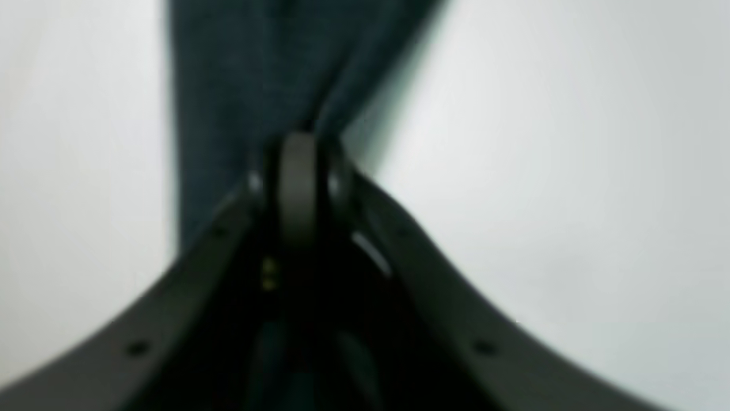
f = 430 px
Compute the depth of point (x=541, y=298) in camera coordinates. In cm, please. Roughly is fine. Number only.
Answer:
11
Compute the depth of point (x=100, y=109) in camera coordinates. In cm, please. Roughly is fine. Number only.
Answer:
14
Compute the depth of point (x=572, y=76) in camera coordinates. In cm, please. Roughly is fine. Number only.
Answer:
12
